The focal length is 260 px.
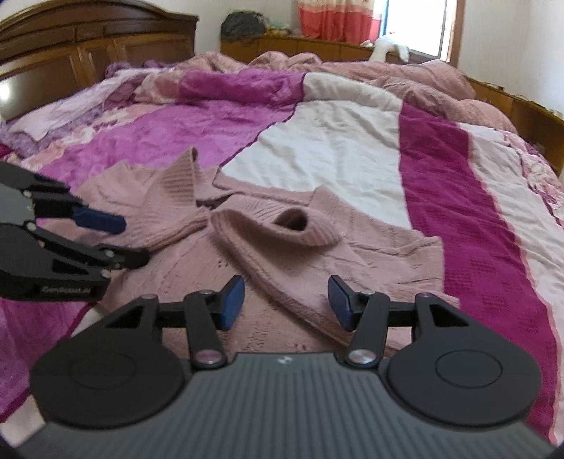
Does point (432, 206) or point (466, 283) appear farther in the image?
point (432, 206)

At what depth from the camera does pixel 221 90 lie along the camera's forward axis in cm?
66.8

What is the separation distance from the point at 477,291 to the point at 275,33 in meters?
2.595

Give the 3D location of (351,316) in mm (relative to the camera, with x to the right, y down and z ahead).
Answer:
(24, 36, 90)

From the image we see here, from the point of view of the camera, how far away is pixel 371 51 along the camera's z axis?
181.3cm

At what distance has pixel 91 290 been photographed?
121 millimetres

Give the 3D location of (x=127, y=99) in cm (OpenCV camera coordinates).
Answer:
(-57.6, -43.0, 75.4)

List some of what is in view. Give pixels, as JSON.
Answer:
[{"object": "wooden headboard", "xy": [71, 46]}]

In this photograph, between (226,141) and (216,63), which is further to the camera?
(216,63)

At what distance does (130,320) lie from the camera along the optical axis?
7.3cm

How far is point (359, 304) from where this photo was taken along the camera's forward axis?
0.094 m

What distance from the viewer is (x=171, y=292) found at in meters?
0.149

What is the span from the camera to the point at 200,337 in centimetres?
6.5

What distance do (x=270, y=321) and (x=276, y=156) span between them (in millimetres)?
337

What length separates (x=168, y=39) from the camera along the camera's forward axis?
138.1cm

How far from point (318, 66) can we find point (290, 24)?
1.798 m

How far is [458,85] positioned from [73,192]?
125.8cm

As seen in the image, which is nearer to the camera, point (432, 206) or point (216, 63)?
point (432, 206)
